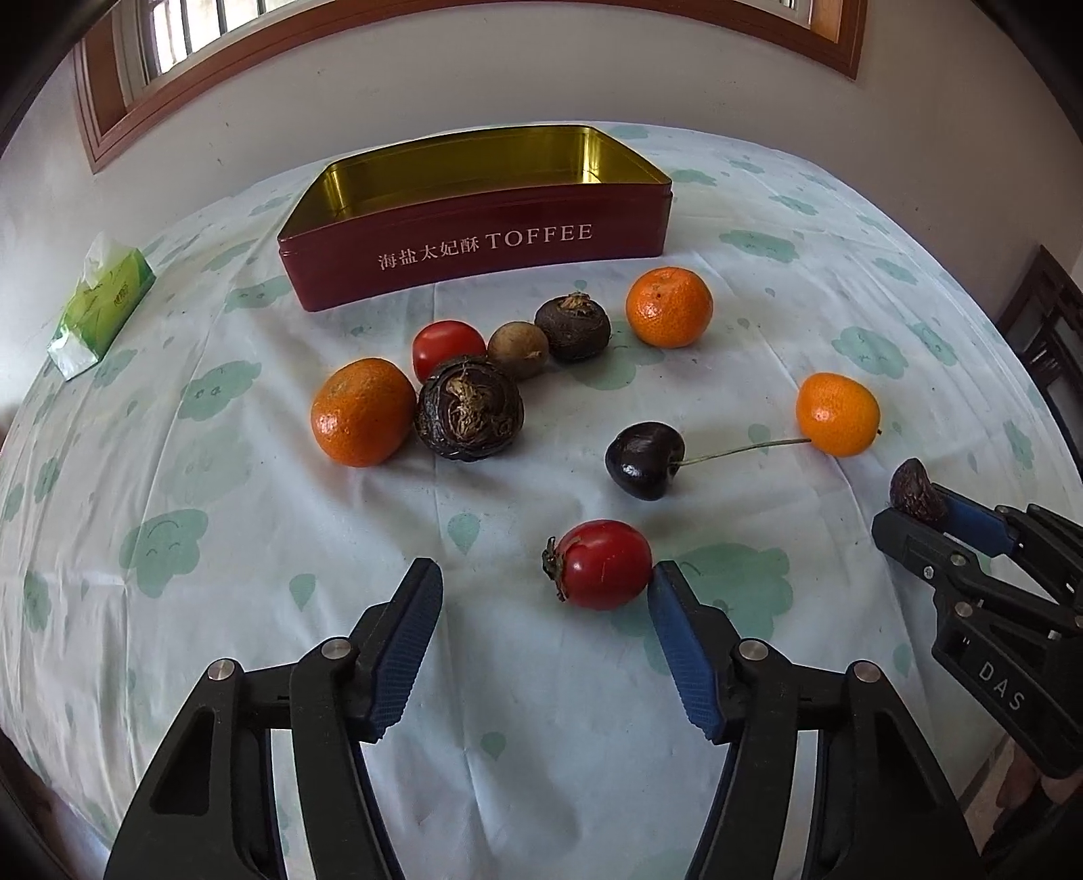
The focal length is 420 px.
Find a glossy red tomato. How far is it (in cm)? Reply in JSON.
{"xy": [600, 564], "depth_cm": 11.1}
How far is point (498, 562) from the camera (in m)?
0.134
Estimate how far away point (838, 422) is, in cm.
14.0
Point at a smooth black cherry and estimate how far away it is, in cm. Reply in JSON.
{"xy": [644, 461], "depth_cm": 13.4}
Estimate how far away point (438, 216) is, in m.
0.186
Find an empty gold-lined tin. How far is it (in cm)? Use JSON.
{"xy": [474, 204], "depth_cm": 18.6}
